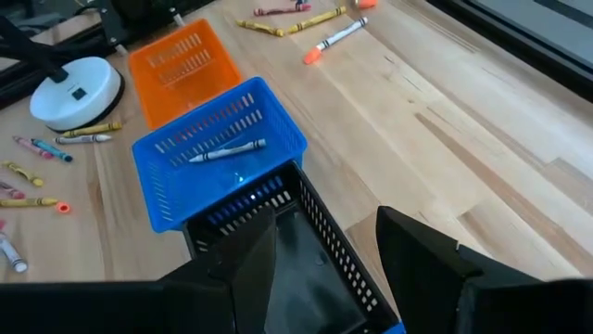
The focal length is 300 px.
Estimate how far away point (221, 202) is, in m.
0.260
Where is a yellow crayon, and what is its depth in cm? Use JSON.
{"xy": [328, 15], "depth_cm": 43.6}
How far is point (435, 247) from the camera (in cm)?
7.2
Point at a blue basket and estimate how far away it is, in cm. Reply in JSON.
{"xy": [244, 117], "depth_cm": 34.6}
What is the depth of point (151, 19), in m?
0.494
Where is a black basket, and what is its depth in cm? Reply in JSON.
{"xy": [326, 298], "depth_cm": 25.5}
